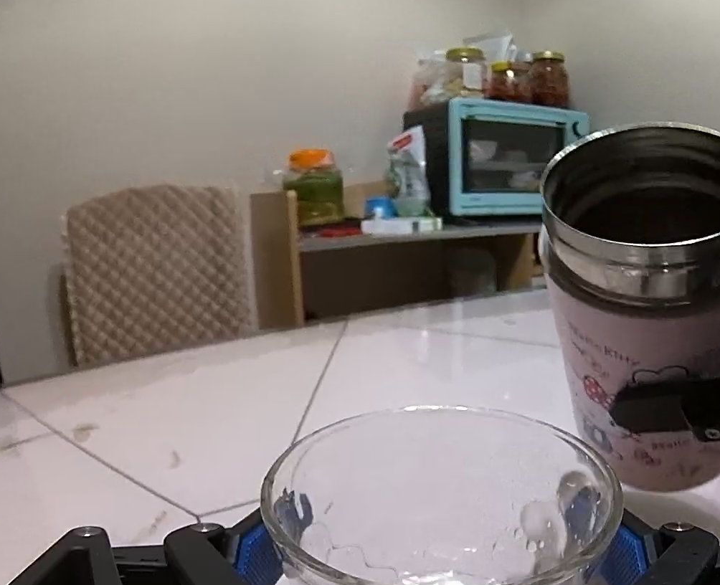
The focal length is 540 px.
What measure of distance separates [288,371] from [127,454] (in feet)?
0.591

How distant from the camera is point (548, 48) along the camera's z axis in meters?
1.441

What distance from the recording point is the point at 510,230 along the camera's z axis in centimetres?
123.8

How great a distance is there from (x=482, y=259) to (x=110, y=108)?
3.353ft

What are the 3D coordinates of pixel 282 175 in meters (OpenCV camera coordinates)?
(-0.199, -0.296, 1.321)

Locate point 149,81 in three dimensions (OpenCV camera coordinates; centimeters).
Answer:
(-54.2, -54.0, 120.4)

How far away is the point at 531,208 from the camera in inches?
52.61

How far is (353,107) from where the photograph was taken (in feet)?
4.632

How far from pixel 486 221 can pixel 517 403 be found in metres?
0.975

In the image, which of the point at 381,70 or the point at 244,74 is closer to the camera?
the point at 244,74

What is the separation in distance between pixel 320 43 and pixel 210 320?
78.0 centimetres

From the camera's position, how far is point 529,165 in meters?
1.343

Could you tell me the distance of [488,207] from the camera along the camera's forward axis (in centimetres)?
128.7

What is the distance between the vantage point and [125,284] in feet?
3.689

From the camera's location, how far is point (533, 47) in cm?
150.0

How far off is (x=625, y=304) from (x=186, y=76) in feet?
4.391

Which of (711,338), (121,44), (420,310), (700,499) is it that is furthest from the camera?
(121,44)

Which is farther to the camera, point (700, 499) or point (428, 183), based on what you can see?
point (428, 183)

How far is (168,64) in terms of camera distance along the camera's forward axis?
121.3 centimetres

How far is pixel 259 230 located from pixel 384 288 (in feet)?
1.257

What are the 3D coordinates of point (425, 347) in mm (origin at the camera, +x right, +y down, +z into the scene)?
(65, 54, 525)

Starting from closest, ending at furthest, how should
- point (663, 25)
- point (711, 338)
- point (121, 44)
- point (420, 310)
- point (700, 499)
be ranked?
point (711, 338), point (700, 499), point (420, 310), point (663, 25), point (121, 44)

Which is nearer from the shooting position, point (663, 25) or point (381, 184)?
point (663, 25)
